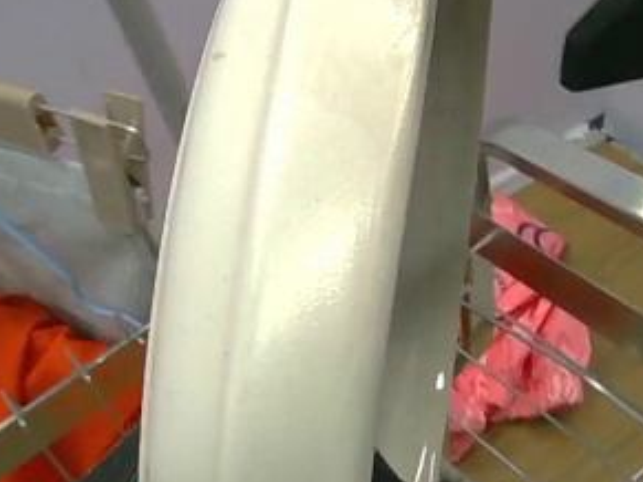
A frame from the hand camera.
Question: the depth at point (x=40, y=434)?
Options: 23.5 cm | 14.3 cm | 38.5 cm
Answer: 38.5 cm

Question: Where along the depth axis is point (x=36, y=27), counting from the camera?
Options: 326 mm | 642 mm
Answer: 642 mm

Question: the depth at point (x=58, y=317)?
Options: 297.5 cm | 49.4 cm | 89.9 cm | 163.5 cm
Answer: 49.4 cm

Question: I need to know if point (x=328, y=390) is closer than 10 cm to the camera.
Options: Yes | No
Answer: Yes

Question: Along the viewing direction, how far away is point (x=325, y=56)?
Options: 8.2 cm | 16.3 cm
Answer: 8.2 cm

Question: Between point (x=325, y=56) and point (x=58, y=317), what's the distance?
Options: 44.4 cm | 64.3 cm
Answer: 44.4 cm

